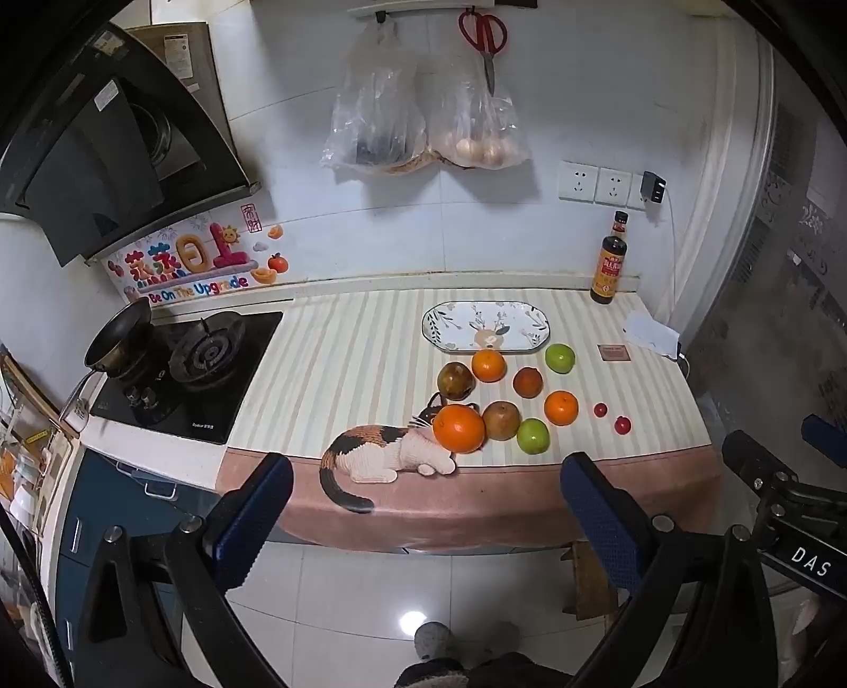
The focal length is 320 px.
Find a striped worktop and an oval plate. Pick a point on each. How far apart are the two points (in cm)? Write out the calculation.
Striped worktop: pixel (339, 370), depth ≈ 65.1 cm
Oval plate: pixel (486, 326), depth ≈ 69.4 cm
Difference across the image ≈ 32.3 cm
Depth difference = 69.4 - 65.1 = 4.3 cm
Total distance = √(difference across the image² + depth difference²) = √(32.3² + 4.3²) = 32.6 cm
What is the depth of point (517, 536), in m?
0.485
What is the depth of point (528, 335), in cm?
66.4
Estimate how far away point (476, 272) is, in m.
0.771
